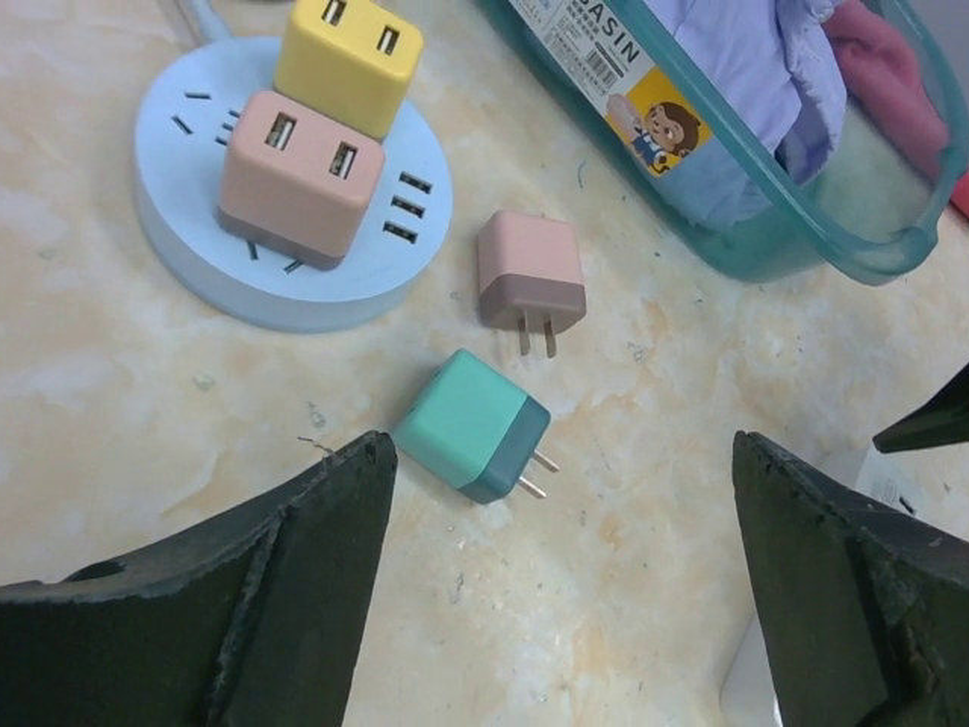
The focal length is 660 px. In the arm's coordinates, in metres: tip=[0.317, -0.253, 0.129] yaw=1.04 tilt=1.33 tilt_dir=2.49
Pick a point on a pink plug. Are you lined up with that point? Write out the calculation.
Pink plug: at (294, 176)
Going straight down, the gripper lands at: (423, 529)
Gap right in the image ≈ -0.067 m
Gap up in the image ≈ 0.079 m
Image right, in the arm's axes = (cos(yaw), sin(yaw)) = (cos(1.04), sin(1.04)) = (0.506, 0.862)
Image up, in the arm's axes = (-sin(yaw), cos(yaw)) = (-0.862, 0.506)
Move = gap right × image right + gap up × image up = -0.067 × (0.506, 0.862) + 0.079 × (-0.862, 0.506) = (-0.102, -0.018) m
New position = tip + move = (0.317, -0.253) + (-0.102, -0.018) = (0.215, -0.271) m
Length of the move = √((-0.102)² + (-0.018)²) = 0.104 m
Lined up (within 0.02 m)? 0.104 ≥ 0.02, so no
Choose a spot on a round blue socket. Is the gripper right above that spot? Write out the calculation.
Round blue socket: at (197, 227)
Going straight down, the gripper lands at: (423, 529)
Gap right in the image ≈ -0.092 m
Gap up in the image ≈ 0.082 m
Image right, in the arm's axes = (cos(yaw), sin(yaw)) = (cos(1.04), sin(1.04)) = (0.506, 0.862)
Image up, in the arm's axes = (-sin(yaw), cos(yaw)) = (-0.862, 0.506)
Move = gap right × image right + gap up × image up = -0.092 × (0.506, 0.862) + 0.082 × (-0.862, 0.506) = (-0.117, -0.038) m
New position = tip + move = (0.317, -0.253) + (-0.117, -0.038) = (0.200, -0.291) m
Length of the move = √((-0.117)² + (-0.038)²) = 0.123 m
Lined up (within 0.02 m)? 0.123 ≥ 0.02, so no
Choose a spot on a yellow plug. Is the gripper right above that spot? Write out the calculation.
Yellow plug: at (348, 61)
Going straight down, the gripper lands at: (423, 529)
Gap right in the image ≈ -0.059 m
Gap up in the image ≈ 0.129 m
Image right, in the arm's axes = (cos(yaw), sin(yaw)) = (cos(1.04), sin(1.04)) = (0.506, 0.862)
Image up, in the arm's axes = (-sin(yaw), cos(yaw)) = (-0.862, 0.506)
Move = gap right × image right + gap up × image up = -0.059 × (0.506, 0.862) + 0.129 × (-0.862, 0.506) = (-0.141, 0.014) m
New position = tip + move = (0.317, -0.253) + (-0.141, 0.014) = (0.176, -0.239) m
Length of the move = √((-0.141)² + 0.014²) = 0.142 m
Lined up (within 0.02 m)? 0.142 ≥ 0.02, so no
